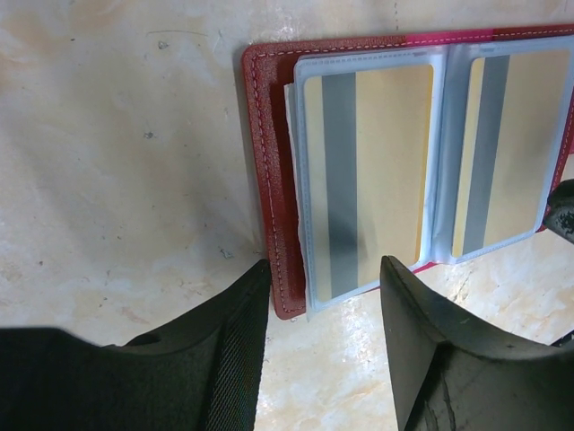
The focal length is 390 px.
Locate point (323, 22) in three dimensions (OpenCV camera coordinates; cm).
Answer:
(1.2, -6.3, 12.5)

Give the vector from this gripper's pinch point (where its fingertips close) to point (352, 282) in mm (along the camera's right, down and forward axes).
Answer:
(12, 8, 10)

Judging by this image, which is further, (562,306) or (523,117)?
(562,306)

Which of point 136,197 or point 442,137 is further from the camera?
point 442,137

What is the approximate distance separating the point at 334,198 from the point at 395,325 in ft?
0.16

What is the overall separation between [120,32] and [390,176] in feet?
0.32

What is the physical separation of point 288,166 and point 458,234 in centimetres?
8.7

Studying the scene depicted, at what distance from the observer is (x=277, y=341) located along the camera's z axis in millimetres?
173

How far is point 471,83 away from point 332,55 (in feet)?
0.18

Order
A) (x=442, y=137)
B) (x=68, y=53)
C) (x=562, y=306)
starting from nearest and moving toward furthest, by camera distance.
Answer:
(x=68, y=53) < (x=442, y=137) < (x=562, y=306)

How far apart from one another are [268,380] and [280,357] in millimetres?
13

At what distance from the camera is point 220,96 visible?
12.4 centimetres

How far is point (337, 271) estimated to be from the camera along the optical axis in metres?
0.15

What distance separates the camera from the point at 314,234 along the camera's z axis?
0.462 ft

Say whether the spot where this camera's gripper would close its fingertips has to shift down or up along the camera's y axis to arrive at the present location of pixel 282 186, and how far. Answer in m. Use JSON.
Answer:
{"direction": "up", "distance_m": 0.030}

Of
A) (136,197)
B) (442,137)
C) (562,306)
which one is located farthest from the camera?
(562,306)

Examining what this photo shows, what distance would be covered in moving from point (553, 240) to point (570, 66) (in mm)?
108

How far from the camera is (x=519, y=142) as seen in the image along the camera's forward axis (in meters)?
0.16

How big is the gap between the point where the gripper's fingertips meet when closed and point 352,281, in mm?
17

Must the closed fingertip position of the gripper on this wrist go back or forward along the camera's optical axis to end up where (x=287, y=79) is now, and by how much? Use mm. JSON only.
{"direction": "back", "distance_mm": 24}

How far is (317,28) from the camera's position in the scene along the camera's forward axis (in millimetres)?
125

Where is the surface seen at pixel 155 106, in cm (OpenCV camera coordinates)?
(-3.9, -3.2, 12.0)

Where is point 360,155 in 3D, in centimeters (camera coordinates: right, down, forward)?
(2.6, -2.1, 13.5)

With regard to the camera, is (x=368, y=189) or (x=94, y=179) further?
(x=368, y=189)

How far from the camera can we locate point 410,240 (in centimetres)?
16.3

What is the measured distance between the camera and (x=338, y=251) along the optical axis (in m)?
0.15

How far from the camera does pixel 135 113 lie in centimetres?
11.9
